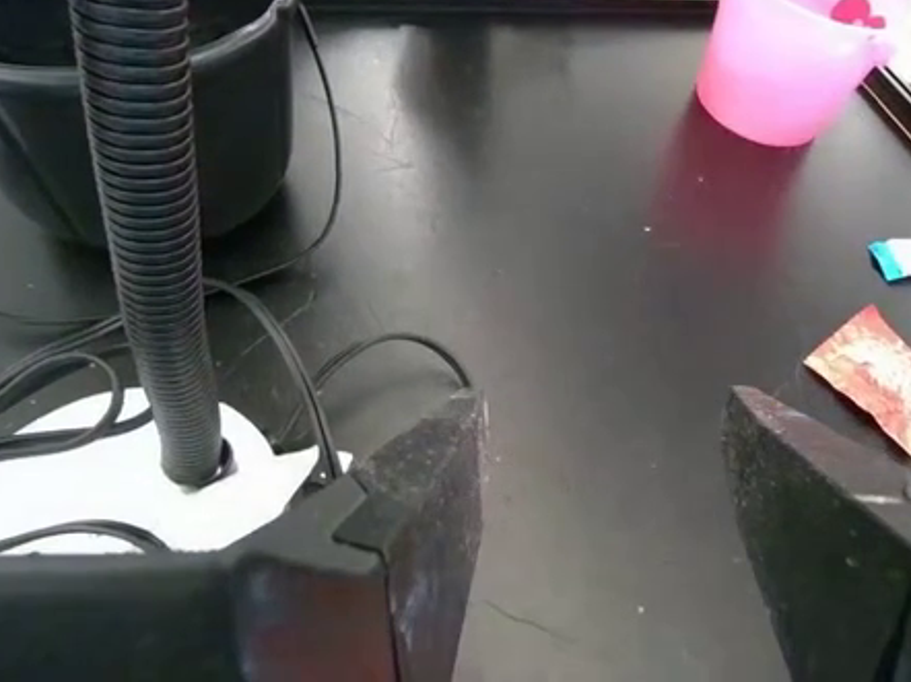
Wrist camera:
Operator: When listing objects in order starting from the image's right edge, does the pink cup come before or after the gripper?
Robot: before
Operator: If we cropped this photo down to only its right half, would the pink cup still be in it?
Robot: yes
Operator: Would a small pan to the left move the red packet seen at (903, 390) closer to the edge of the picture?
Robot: yes
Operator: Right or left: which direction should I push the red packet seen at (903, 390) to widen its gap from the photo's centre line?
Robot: right
